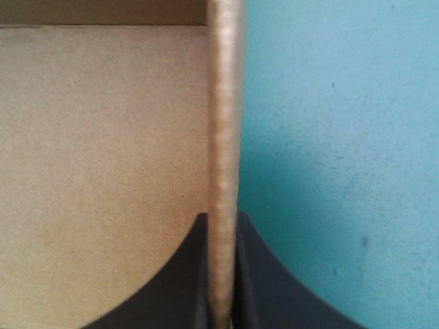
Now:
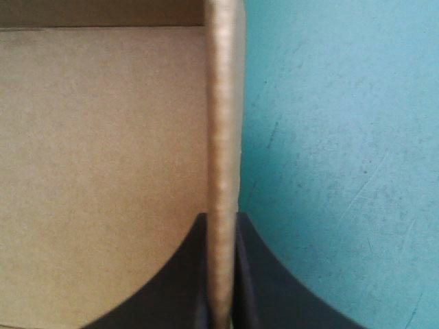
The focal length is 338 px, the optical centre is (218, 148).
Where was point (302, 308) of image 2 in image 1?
on the gripper
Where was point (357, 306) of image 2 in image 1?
hidden
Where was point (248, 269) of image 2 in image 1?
on the gripper
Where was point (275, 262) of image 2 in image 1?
on the gripper
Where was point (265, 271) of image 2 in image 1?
on the gripper
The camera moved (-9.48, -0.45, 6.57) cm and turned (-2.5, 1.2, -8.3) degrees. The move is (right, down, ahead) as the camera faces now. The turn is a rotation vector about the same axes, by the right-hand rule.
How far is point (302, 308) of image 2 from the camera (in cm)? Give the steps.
Same point in image 1: it moves with the camera, so can't triangulate
Depth by eye ≈ 6.6 cm
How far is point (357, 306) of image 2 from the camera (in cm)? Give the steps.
Same point in image 1: hidden, so can't triangulate
Depth by eye ≈ 26.0 cm
